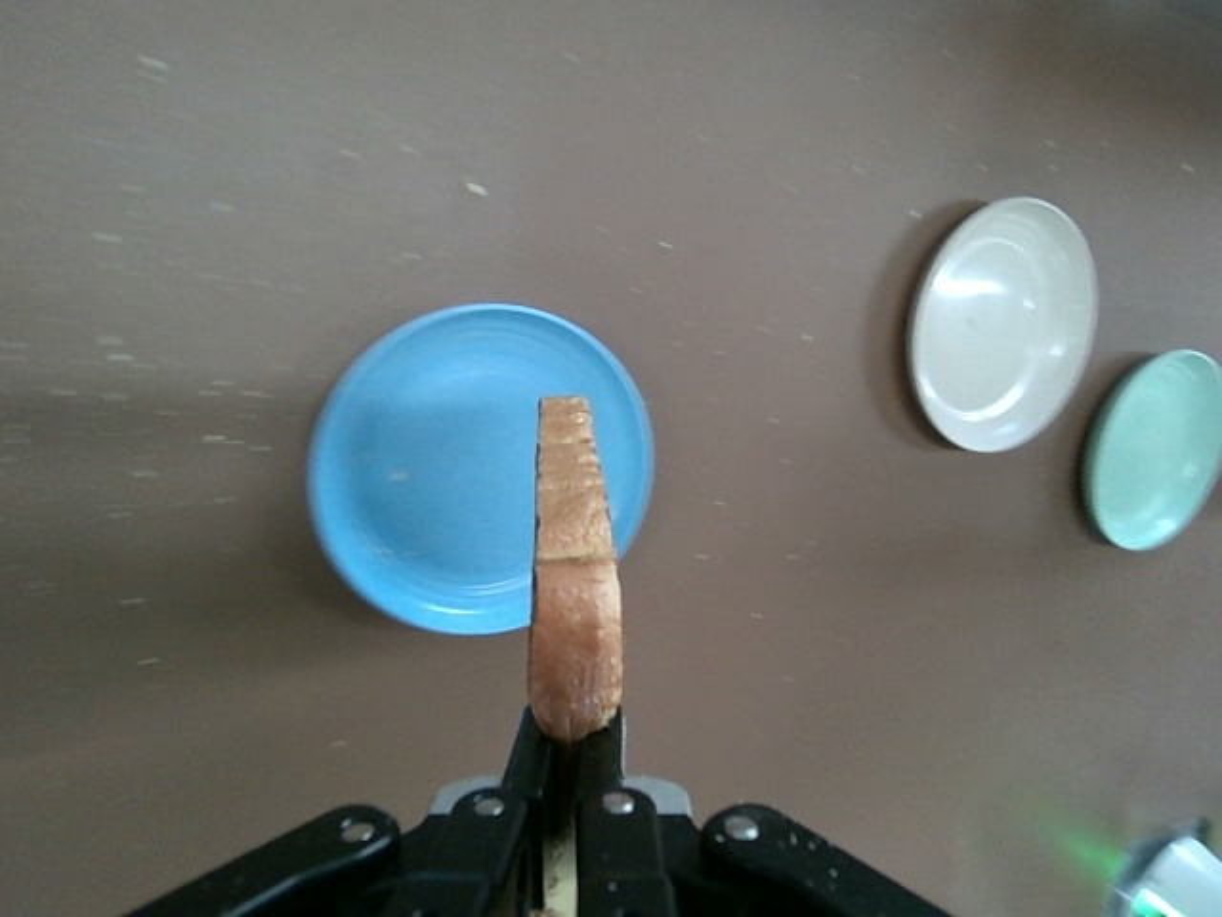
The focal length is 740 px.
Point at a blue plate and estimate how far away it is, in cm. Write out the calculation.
Pixel: (422, 449)
Opposite edges: (337, 568), (617, 359)
Size in the image = √((617 - 337)² + (568 - 359)²) = 349 px
Actual size ≈ 19.9 cm
Distance from the camera = focal length · actual size / size in the image = 740 · 19.9 / 349 = 42.2 cm
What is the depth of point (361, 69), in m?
0.37
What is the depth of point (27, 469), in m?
0.36
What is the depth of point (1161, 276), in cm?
67.5
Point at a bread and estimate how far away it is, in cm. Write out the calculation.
Pixel: (575, 673)
Opposite edges: (535, 570), (615, 570)
Size in the image = 615 - 535 = 80 px
Actual size ≈ 1.5 cm
Distance from the camera = focal length · actual size / size in the image = 740 · 1.5 / 80 = 13.9 cm
